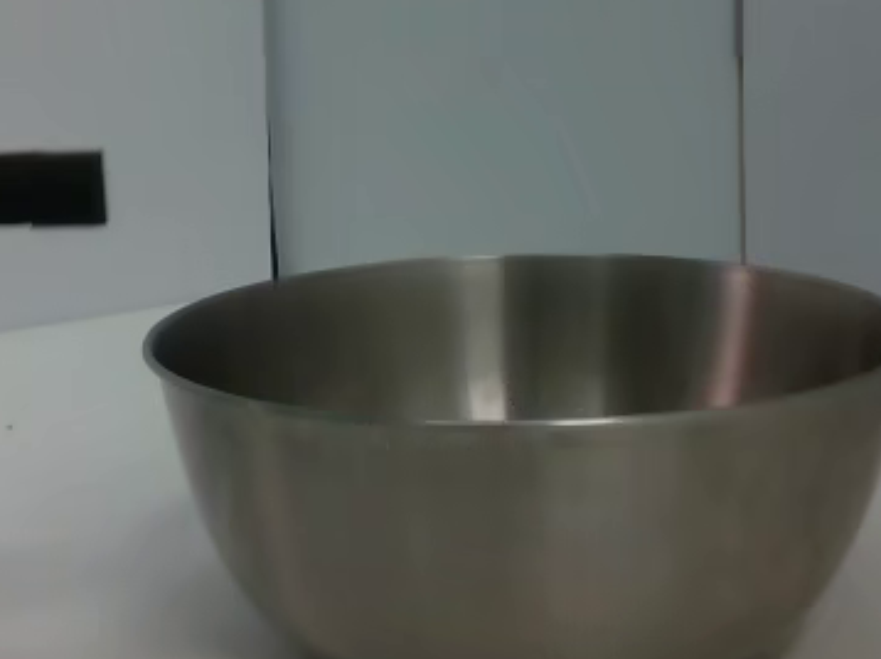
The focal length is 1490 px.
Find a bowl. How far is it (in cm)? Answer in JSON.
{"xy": [535, 470], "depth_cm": 34.5}
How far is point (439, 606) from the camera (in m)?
0.362
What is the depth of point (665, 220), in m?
0.726
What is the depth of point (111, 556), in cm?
51.5
